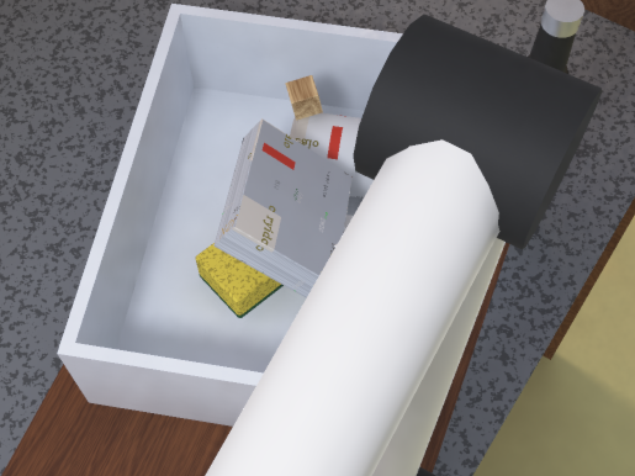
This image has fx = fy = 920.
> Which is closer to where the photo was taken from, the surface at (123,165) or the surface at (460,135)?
surface at (460,135)
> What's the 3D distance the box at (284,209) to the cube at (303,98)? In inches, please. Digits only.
5.8
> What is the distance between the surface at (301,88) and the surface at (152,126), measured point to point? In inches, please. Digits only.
6.0
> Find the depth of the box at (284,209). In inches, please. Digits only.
32.4
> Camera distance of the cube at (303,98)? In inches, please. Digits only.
36.2
